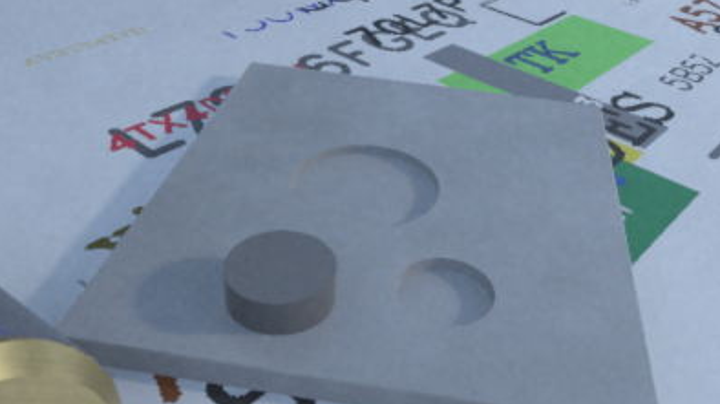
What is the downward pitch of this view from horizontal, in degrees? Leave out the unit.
35
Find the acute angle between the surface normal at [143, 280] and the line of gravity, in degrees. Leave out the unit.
0
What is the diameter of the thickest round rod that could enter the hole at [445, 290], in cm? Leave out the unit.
3
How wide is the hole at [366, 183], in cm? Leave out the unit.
5
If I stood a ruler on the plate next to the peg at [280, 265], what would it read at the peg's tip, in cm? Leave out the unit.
1
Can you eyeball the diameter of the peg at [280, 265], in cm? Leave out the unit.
3
